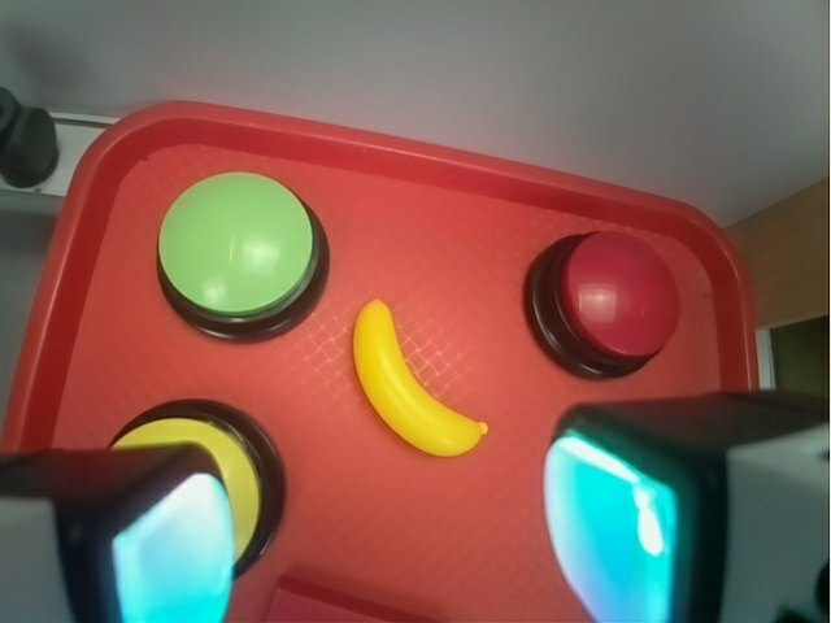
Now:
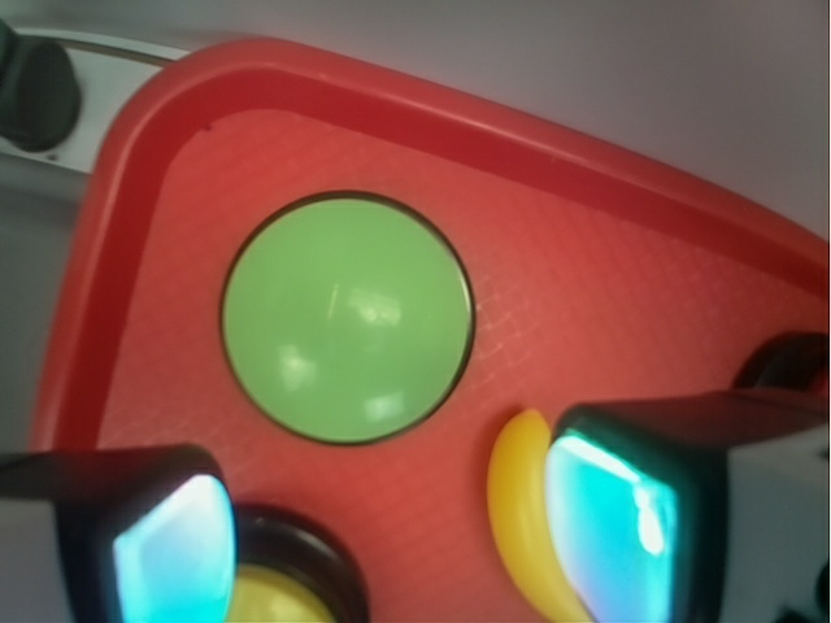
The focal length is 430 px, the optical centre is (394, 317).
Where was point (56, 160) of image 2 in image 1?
[40, 191]
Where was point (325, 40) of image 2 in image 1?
[215, 98]
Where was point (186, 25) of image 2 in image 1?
[128, 100]
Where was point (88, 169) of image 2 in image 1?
[64, 193]
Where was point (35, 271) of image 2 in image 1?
[24, 265]
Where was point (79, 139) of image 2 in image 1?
[56, 178]
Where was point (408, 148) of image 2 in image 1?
[278, 158]
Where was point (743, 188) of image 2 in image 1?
[500, 152]
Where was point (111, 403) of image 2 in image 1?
[79, 342]
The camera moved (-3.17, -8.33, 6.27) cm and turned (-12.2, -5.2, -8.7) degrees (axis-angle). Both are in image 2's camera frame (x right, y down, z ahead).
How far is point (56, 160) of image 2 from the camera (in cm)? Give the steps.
Match in image 1: (40, 191)
Lens distortion: too large to triangulate
Depth by eye ~ 15.1 cm
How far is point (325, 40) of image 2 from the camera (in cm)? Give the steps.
Match in image 1: (215, 98)
Lens distortion: too large to triangulate
Depth by eye ~ 13.4 cm
